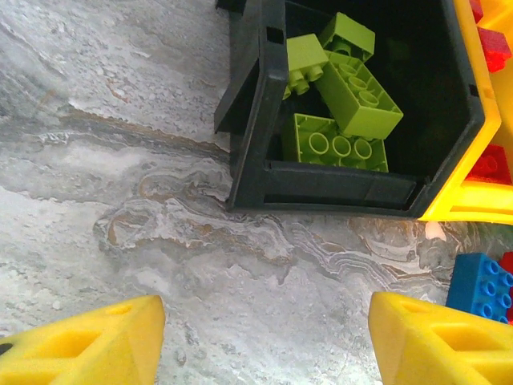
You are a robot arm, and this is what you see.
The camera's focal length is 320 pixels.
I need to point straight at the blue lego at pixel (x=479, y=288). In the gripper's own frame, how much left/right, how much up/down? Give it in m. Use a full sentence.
To center the blue lego at pixel (x=479, y=288) on the tool axis, the gripper moves 0.146 m right and 0.077 m down.
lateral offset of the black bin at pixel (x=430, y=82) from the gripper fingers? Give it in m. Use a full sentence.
The arm's lateral step to align the jaws with the black bin at pixel (x=430, y=82) is 0.092 m right.
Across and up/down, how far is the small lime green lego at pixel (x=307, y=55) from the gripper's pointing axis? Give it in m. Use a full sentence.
The alignment correction needed for the small lime green lego at pixel (x=307, y=55) in the gripper's own frame is 0.024 m right and 0.065 m up.
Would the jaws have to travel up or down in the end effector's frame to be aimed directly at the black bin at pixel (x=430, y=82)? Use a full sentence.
For pointing at the black bin at pixel (x=430, y=82), the required vertical shift in the tool frame is up.
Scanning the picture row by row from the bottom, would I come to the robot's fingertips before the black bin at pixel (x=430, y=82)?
Yes.
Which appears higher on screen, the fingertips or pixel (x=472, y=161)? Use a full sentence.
Pixel (x=472, y=161) is higher in the photo.
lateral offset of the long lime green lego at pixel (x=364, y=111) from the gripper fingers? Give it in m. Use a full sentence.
The arm's lateral step to align the jaws with the long lime green lego at pixel (x=364, y=111) is 0.054 m right.
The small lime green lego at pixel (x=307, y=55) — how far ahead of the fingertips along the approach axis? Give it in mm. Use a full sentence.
Along where the gripper points, the separation between its tips and the small lime green lego at pixel (x=307, y=55) is 128 mm.
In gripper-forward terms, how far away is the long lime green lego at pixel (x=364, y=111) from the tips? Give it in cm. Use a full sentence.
The forward offset of the long lime green lego at pixel (x=364, y=111) from the gripper's fingertips along the tool axis is 10.5 cm.
